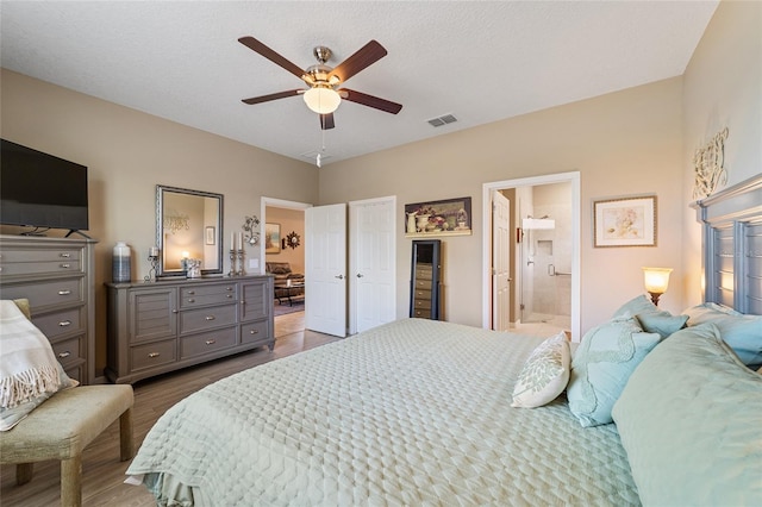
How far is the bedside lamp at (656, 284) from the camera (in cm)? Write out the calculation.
Edges: (656, 267), (656, 306)
Actual size: about 30.2 cm
Size in pixels = 306 - 267 = 39 px
Focal length: about 290 px
Depth = focal length * actual size / size in pixels = 290 * 30.2 / 39 = 224.6 cm
